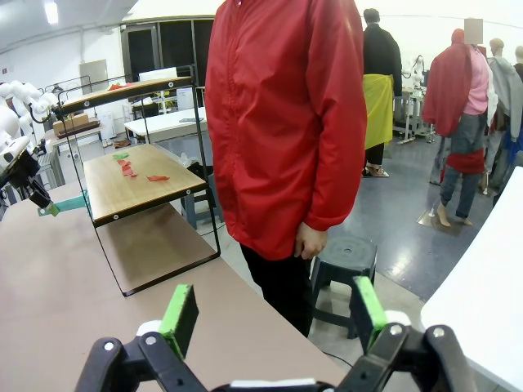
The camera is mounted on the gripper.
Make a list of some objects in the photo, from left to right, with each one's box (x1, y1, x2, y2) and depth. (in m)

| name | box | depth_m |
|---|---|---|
| cardboard box | [53, 114, 89, 136] | 2.204 |
| white table | [124, 108, 208, 143] | 1.823 |
| red jacket | [206, 0, 366, 260] | 0.559 |
| gray plastic stool | [311, 235, 377, 339] | 1.223 |
| clothed mannequin | [363, 9, 402, 177] | 2.387 |
| white table | [421, 167, 523, 391] | 0.398 |
| red jacket | [422, 43, 472, 137] | 1.646 |
| clothed mannequin | [422, 29, 489, 226] | 1.600 |

